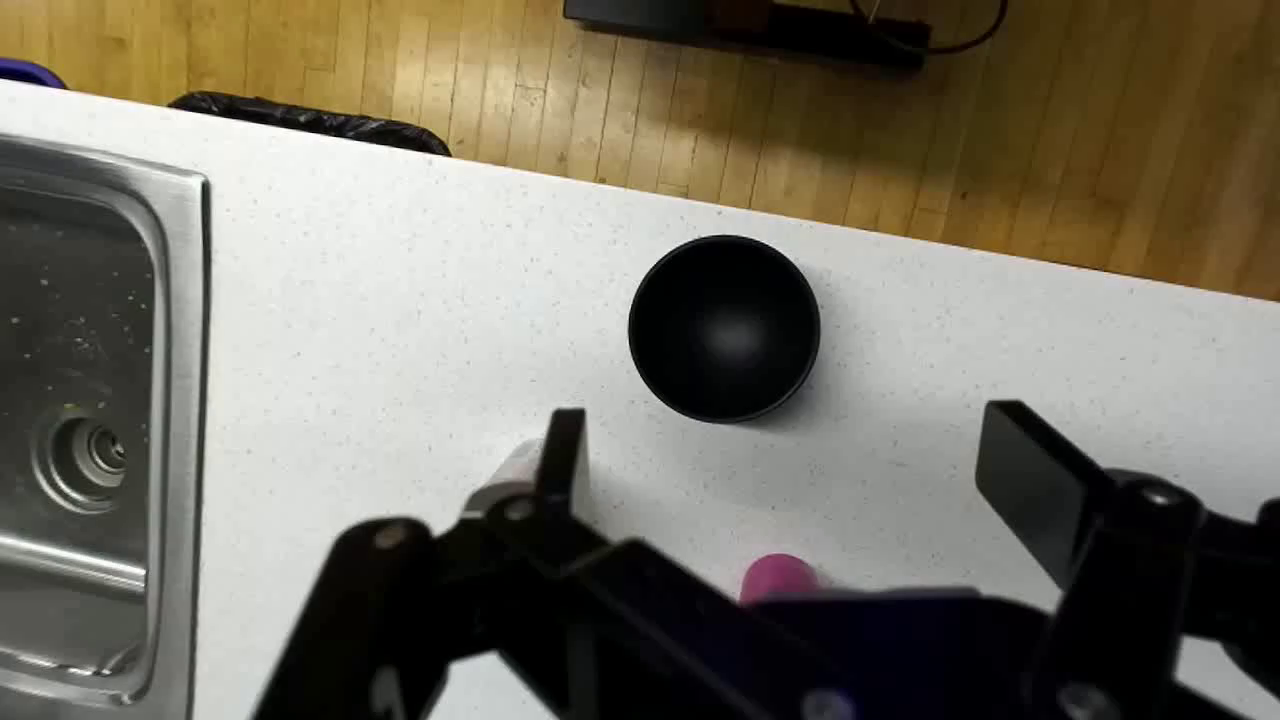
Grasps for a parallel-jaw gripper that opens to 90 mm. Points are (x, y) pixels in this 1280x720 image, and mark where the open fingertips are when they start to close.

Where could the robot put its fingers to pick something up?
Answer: [[722, 427], [725, 338]]

